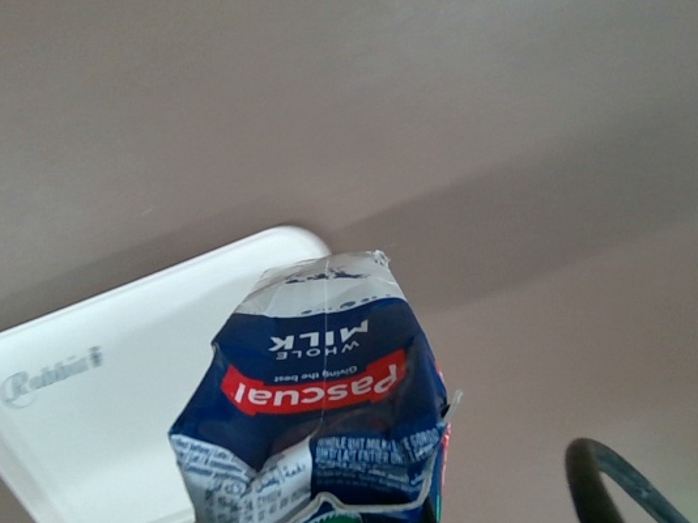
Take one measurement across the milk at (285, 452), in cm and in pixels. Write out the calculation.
True size ≈ 6.3 cm
Endpoints: (183, 483), (448, 405)
Apparent size = √((448 − 183)² + (483 − 405)²) = 276 px
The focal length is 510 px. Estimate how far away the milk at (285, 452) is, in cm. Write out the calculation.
Depth = focal length × true size ÷ apparent size = 510 × 6.3 ÷ 276 = 11.6 cm
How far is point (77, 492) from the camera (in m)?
0.413
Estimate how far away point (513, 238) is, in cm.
37.9
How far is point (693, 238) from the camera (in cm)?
39.0
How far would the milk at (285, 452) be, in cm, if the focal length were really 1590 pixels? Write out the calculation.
Depth = focal length × true size ÷ apparent size = 1590 × 6.3 ÷ 276 = 36.3 cm
